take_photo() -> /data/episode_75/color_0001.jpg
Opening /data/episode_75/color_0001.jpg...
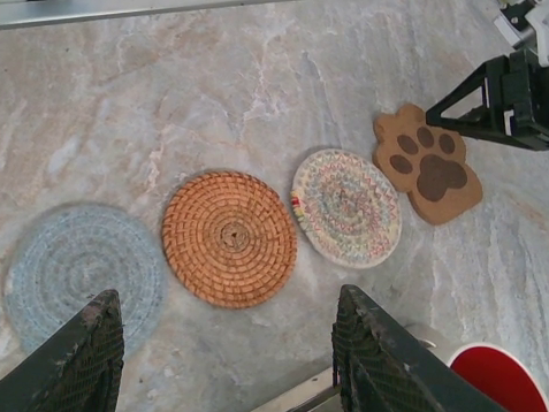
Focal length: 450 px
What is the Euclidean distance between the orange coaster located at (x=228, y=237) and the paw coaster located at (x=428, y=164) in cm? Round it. about 22 cm
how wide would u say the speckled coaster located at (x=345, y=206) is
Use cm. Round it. about 11 cm
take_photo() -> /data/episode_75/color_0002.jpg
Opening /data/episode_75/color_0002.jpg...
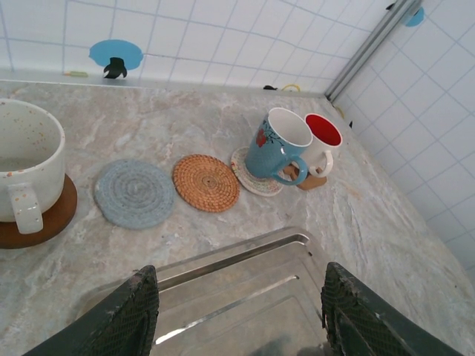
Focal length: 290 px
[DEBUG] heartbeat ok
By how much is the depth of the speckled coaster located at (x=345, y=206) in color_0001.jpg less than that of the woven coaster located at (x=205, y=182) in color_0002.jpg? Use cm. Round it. 6 cm
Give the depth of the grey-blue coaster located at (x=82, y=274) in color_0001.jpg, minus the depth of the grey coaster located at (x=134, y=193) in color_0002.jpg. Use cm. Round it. -8 cm
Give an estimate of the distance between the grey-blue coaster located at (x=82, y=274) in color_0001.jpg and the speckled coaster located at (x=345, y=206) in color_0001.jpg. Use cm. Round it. about 22 cm
